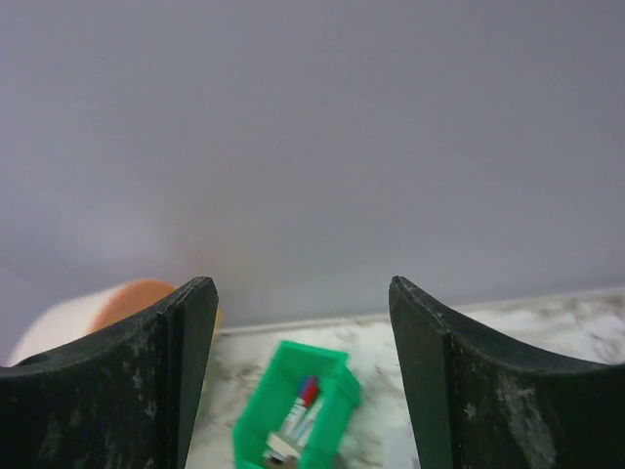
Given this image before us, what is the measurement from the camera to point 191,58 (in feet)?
1.31

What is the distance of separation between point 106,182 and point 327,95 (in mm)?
354

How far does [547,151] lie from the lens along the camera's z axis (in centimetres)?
39.3

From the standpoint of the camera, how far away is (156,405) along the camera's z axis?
94 millimetres

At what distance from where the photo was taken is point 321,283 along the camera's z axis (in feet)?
2.00

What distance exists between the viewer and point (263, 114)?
0.43 metres

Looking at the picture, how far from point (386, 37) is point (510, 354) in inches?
13.57

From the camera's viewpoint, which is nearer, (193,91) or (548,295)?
(193,91)

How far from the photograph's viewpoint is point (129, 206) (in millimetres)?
572

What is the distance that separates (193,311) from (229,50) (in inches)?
13.47

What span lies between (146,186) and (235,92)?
211 mm

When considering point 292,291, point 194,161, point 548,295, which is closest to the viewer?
point 194,161

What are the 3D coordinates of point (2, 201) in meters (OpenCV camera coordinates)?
(-0.518, -0.059, 0.625)

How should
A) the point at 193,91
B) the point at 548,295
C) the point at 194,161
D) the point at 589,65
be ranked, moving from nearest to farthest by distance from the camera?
the point at 589,65 → the point at 193,91 → the point at 194,161 → the point at 548,295

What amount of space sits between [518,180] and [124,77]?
1.497 ft

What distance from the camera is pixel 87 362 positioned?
7.1 centimetres

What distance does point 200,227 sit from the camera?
1.883 ft

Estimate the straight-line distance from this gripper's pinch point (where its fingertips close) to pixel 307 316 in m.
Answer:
0.54

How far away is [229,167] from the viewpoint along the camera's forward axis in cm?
48.6

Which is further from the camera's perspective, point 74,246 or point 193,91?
point 74,246

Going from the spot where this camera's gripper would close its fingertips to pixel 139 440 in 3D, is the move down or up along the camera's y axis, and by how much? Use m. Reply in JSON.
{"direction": "down", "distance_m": 0.026}

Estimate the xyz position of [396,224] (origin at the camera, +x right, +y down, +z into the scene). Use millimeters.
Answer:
(106, -17, 497)

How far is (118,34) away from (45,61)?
0.364 feet

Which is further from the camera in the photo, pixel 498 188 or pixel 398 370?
pixel 398 370

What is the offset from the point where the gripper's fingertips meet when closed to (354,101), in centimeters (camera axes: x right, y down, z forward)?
(4.6, -16.1, 24.7)

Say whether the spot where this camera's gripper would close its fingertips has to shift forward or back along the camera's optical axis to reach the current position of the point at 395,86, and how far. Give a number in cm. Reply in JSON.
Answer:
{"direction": "forward", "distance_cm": 22.9}

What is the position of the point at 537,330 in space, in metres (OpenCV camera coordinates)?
(0.292, 0.123, 0.498)
